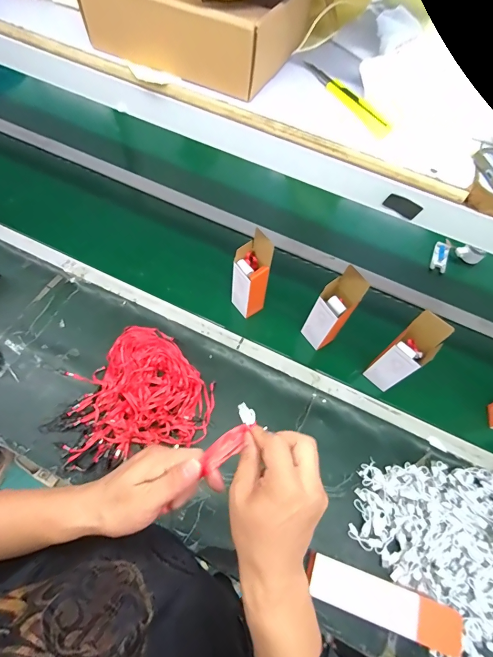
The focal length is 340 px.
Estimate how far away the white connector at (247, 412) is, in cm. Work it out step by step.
Opposite edges: (242, 402), (252, 425)
Real size across the view ≈ 2.7 cm
Size in pixels = √((252 − 242)² + (425 − 402)²) = 25 px
Distance = focal length × real size ÷ size in pixels = 340 × 2.7 ÷ 25 = 36.7 cm
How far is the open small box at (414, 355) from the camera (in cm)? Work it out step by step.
Opposite edges: (375, 387), (443, 319)
Real size across the view ≈ 20.1 cm
Size in pixels = √((443 − 375)² + (387 − 319)²) = 96 px
Distance = focal length × real size ÷ size in pixels = 340 × 20.1 ÷ 96 = 71.2 cm
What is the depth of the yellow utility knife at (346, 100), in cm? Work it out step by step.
Opposite edges: (308, 62), (384, 137)
Real size across the view ≈ 12.3 cm
Size in pixels = √((384 − 308)² + (137 − 62)²) = 107 px
Distance = focal length × real size ÷ size in pixels = 340 × 12.3 ÷ 107 = 39.1 cm
